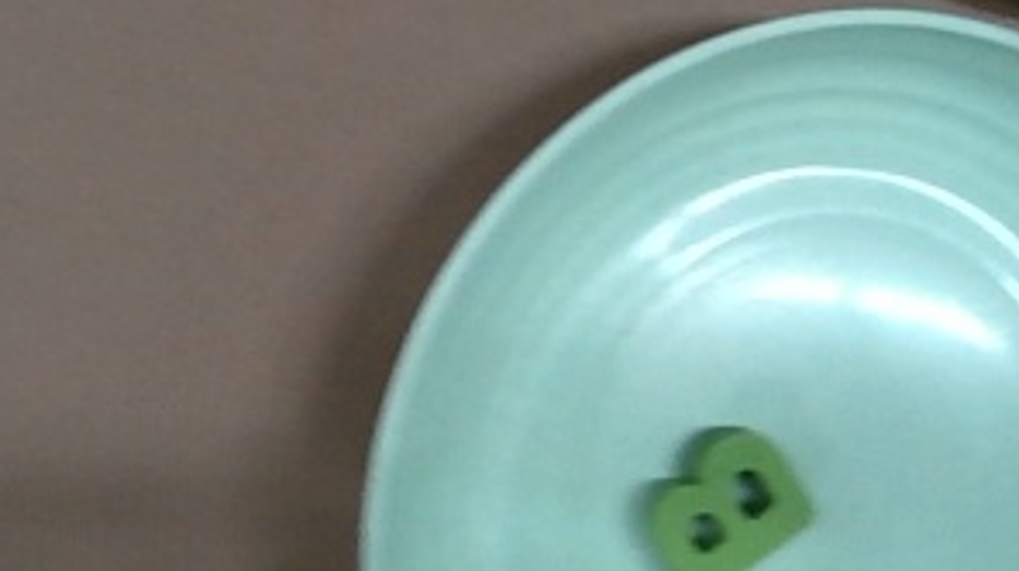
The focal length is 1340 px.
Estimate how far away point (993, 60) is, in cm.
26.3
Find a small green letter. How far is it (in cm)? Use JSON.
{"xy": [738, 510], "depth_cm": 26.1}
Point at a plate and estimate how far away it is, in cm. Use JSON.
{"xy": [907, 252], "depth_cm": 27.7}
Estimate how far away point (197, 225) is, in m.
0.25
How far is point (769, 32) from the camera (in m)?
0.25
